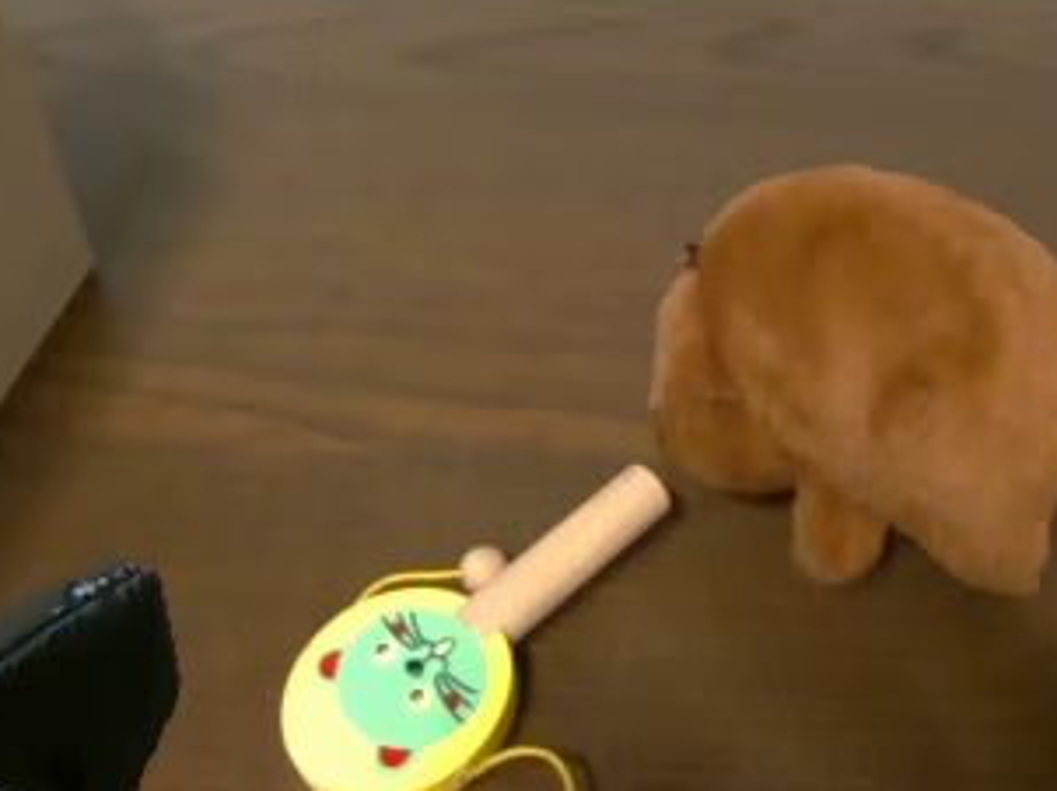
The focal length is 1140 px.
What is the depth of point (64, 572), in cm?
28.0
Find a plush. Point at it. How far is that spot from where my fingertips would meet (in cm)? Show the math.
Where the fingertips would meet: at (690, 668), depth ≈ 9.5 cm
Plush: at (880, 362), depth ≈ 24.5 cm
Ahead = object depth - fingertip depth = 24.5 - 9.5 = 15.0 cm
Right of the fingertips ≈ 4.1 cm
Down from the fingertips ≈ -1.1 cm
Total distance = √(ahead² + right² + down²) = √(15.0² + 4.1² + (-1.1)²) = 15.6 cm
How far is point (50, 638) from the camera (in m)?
0.083
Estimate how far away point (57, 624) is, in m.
0.084
